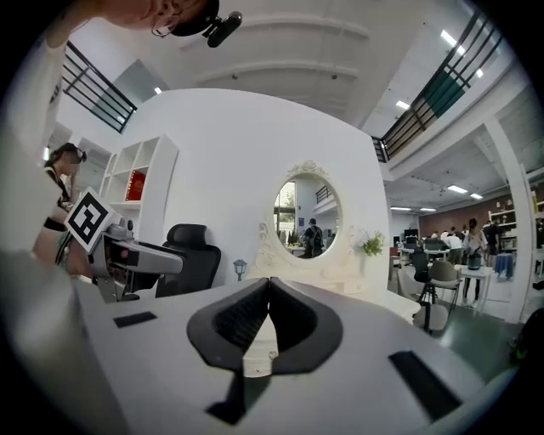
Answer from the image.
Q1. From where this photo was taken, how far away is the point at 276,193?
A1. 84.4 centimetres

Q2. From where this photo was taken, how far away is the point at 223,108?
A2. 117.0 centimetres

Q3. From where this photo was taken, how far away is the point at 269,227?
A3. 80.8 centimetres

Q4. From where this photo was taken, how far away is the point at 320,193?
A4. 93.1 centimetres

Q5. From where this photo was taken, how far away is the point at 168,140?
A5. 91.4 centimetres

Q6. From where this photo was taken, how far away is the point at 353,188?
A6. 89.8 centimetres

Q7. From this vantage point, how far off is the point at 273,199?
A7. 83.9 centimetres

